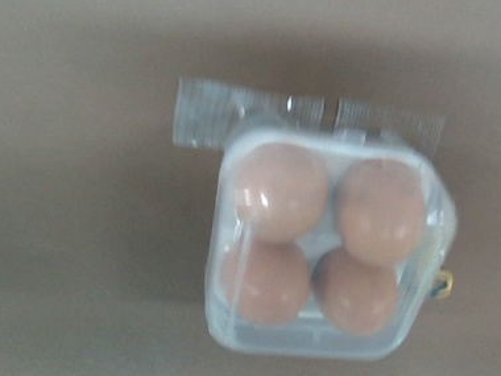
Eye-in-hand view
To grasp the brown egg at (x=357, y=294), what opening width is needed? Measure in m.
0.044 m.
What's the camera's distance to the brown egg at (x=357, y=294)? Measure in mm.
245 mm.
